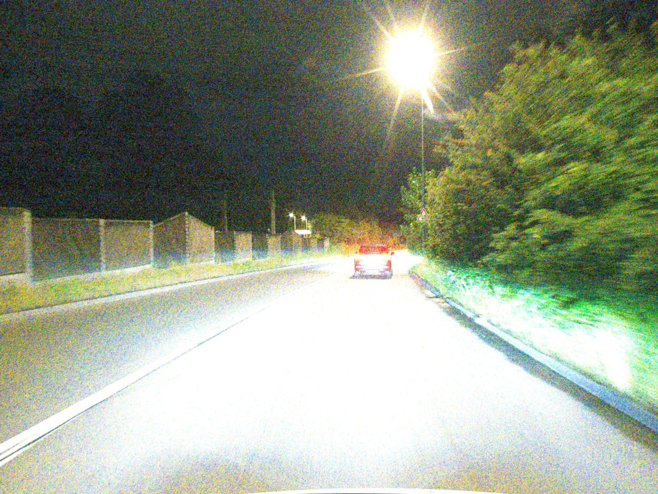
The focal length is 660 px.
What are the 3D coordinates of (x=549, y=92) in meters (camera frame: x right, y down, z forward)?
(3.78, -2.52, 11.23)

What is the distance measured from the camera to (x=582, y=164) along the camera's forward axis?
27.5 ft

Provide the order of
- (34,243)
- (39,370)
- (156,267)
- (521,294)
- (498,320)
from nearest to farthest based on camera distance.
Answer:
(39,370)
(521,294)
(498,320)
(34,243)
(156,267)

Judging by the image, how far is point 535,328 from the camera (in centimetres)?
982

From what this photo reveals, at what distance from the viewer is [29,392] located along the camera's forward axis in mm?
6972

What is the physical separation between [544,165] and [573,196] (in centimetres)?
238

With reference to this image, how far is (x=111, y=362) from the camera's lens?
8.77 metres

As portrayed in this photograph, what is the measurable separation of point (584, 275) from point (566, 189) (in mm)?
1110

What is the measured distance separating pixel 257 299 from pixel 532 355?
35.6ft

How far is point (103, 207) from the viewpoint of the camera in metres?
56.1

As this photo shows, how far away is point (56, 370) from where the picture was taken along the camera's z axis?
8082 mm

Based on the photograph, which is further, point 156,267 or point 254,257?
point 254,257

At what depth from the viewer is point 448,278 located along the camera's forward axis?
21.0 m

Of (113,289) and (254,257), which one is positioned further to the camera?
(254,257)

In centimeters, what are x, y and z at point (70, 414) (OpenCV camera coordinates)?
(-231, 142, 602)

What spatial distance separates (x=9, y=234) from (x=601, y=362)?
522 inches

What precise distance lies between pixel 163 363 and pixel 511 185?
9.29m

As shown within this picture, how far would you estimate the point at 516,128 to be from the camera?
489 inches

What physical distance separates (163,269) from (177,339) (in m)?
14.7

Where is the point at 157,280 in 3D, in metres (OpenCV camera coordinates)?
(-5.86, 1.09, 22.94)

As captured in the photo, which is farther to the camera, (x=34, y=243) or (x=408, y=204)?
(x=408, y=204)

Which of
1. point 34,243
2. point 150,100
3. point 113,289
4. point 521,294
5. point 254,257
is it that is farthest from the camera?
point 150,100

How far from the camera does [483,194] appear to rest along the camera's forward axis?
45.8 feet
